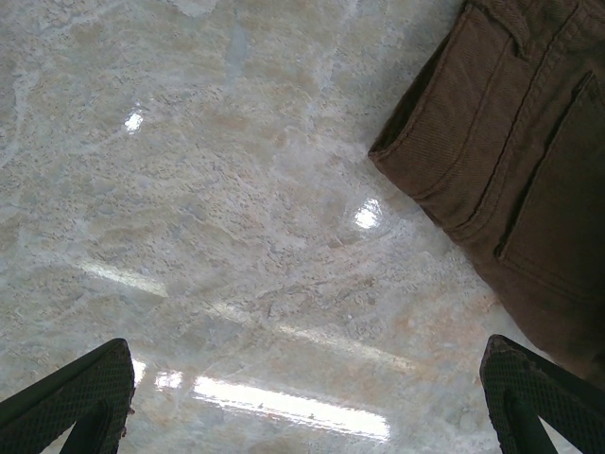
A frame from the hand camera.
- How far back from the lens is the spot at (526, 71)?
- Somewhere near 8.3 inches.
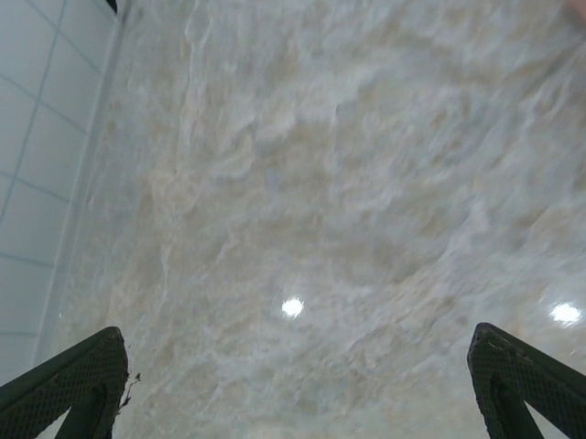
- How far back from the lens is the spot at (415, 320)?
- Somewhere near 9.0 inches.
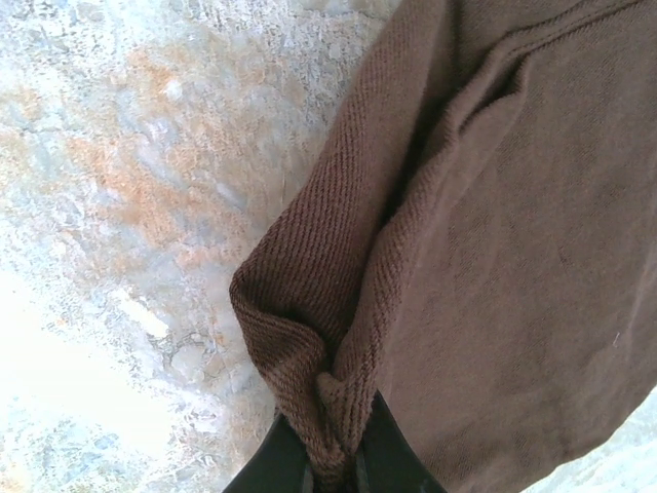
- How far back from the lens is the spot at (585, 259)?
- Somewhere near 8.4 inches.
